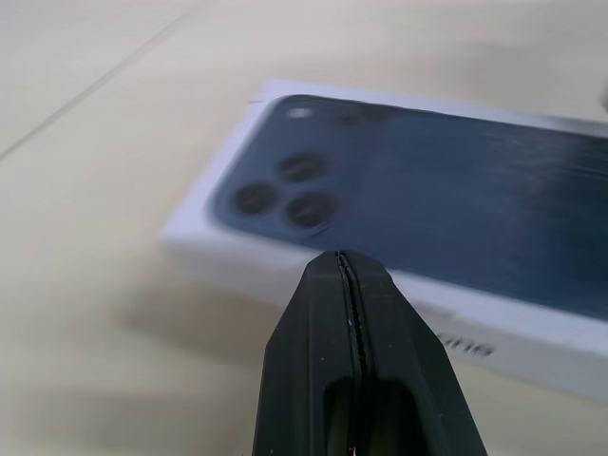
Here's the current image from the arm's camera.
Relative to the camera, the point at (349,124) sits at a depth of 13.7 cm.
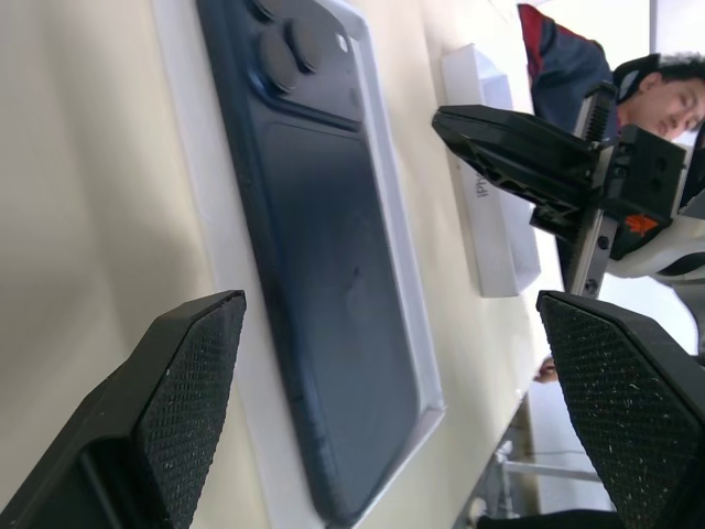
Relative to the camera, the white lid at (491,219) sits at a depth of 33.1 cm.
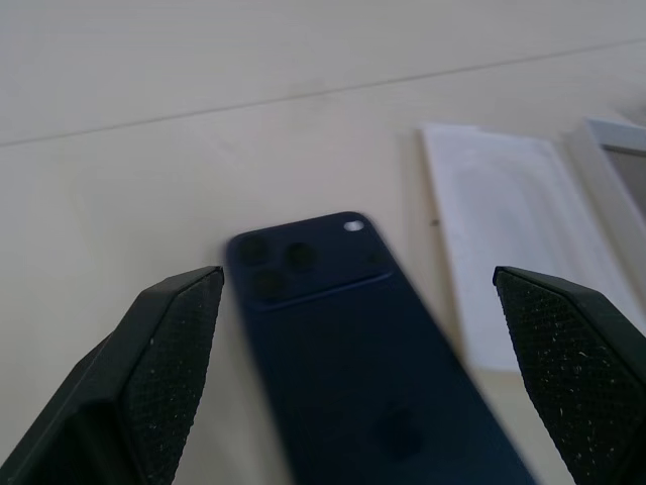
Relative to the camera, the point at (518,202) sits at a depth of 23.5 cm.
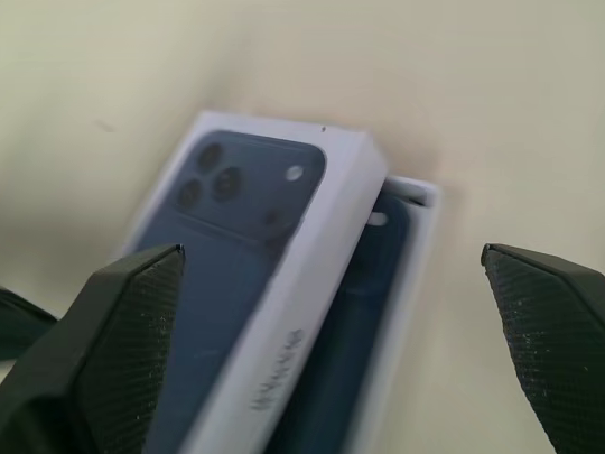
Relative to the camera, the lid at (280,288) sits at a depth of 14.6 cm.
